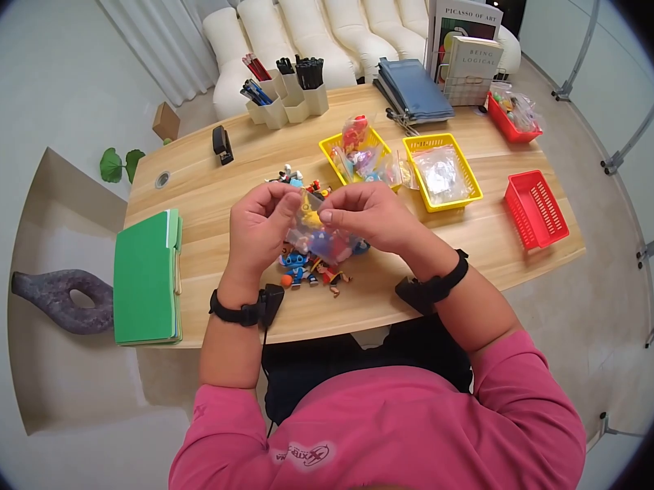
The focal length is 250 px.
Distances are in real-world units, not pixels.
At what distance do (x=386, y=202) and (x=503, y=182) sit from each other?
0.360 meters

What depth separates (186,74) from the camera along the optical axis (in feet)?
5.118

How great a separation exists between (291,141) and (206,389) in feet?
1.768

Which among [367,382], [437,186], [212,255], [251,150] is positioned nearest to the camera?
[367,382]

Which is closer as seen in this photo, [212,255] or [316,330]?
[316,330]

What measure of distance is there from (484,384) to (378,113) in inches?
23.48

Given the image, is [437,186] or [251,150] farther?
[251,150]

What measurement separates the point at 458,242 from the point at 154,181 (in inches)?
30.84

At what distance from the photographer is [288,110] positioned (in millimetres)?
534

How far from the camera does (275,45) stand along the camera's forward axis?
1.387m

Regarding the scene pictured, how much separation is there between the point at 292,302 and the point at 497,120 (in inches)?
26.17

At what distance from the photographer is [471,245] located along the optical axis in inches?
16.84

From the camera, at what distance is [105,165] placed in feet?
2.847

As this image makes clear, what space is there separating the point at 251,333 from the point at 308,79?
52.2 centimetres

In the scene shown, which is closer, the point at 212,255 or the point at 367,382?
the point at 367,382

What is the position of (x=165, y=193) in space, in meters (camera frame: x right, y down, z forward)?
(-0.430, -0.138, 0.562)

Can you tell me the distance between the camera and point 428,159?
417 millimetres

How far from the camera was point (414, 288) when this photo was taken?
367 mm

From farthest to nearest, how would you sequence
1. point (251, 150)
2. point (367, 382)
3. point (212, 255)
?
point (251, 150) > point (212, 255) > point (367, 382)

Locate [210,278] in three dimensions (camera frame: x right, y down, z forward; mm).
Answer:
(-246, 70, 487)

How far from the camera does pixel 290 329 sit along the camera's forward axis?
413mm

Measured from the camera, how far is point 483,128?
1.649 feet

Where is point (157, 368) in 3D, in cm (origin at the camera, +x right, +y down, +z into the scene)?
(-99.7, 74.8, 111.5)
